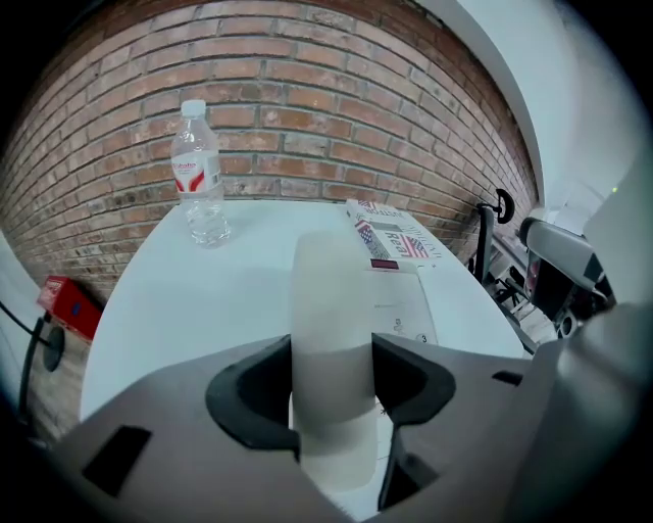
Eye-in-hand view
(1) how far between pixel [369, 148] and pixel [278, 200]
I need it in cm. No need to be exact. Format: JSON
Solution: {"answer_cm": 31}
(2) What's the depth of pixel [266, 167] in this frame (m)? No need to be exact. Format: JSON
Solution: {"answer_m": 0.35}
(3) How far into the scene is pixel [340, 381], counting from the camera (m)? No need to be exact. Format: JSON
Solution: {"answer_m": 0.08}
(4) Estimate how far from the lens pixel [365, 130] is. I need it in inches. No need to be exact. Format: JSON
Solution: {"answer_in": 14}
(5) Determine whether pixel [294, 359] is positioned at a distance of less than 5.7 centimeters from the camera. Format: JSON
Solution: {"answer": false}
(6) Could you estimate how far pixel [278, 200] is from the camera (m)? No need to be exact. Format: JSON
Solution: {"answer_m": 0.42}
